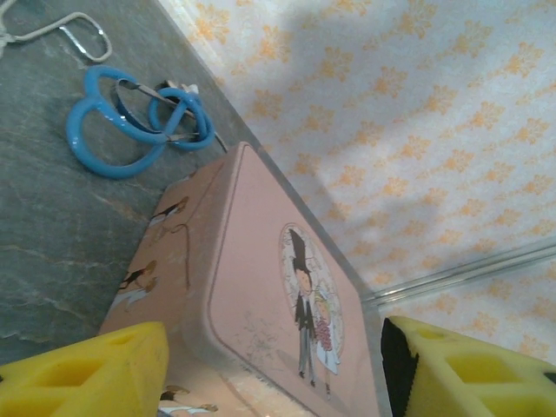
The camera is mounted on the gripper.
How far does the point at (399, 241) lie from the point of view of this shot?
79.8 cm

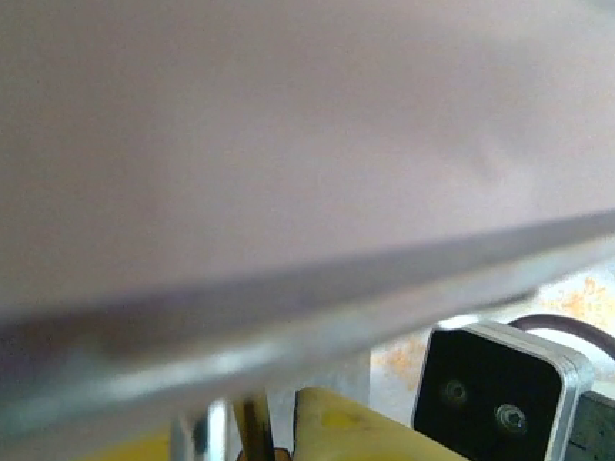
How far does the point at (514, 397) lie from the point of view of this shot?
16.7 cm

